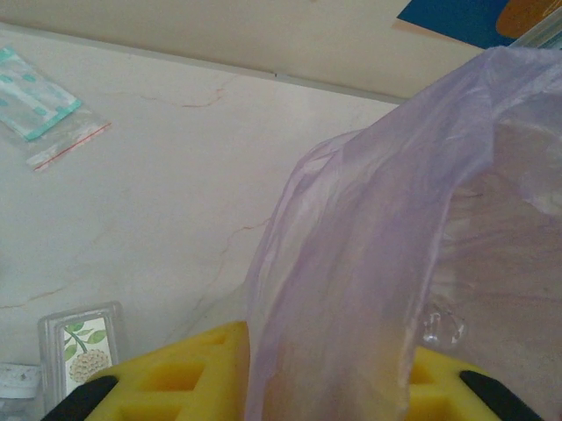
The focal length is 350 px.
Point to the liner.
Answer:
(351, 264)

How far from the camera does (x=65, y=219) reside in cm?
32.2

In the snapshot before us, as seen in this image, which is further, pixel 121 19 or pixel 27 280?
pixel 121 19

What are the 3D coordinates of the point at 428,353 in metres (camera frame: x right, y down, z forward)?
(0.030, 0.029, 0.071)

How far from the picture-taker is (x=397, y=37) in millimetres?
523

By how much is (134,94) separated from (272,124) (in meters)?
0.178

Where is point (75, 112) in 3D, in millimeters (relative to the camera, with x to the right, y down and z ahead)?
(-217, -102, 359)

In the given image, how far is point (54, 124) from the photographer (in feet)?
1.132

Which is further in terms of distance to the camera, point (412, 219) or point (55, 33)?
point (55, 33)

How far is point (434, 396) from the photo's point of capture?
0.187ft

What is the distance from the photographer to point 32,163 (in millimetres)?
326

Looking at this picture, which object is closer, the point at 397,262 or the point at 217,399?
the point at 217,399

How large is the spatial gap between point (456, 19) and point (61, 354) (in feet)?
2.062

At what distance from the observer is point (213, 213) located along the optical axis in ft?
1.285

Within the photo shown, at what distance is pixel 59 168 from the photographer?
13.17 inches

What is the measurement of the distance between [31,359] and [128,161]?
19.9cm

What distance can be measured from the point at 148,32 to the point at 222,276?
1.057 feet

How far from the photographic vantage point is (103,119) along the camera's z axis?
0.372m
